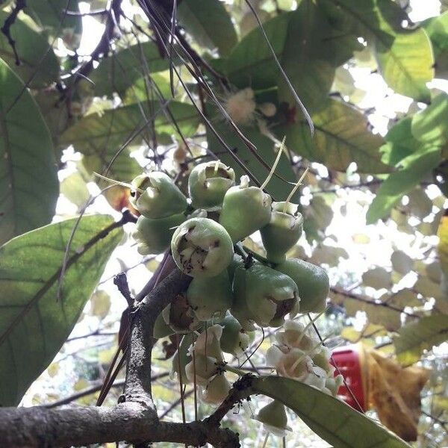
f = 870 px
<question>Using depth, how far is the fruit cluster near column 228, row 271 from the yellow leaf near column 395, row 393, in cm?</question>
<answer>44.8 centimetres</answer>
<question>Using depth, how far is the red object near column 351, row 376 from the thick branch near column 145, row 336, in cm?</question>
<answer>49.3 centimetres</answer>
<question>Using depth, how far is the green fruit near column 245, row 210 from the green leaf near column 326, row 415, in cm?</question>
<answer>14.9 centimetres</answer>
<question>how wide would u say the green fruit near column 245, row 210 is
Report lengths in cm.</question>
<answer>3.9 centimetres</answer>
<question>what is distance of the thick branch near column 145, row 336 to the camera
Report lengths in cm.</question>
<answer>53.8 centimetres</answer>
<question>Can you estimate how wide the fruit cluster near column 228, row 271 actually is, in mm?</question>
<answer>120 millimetres</answer>
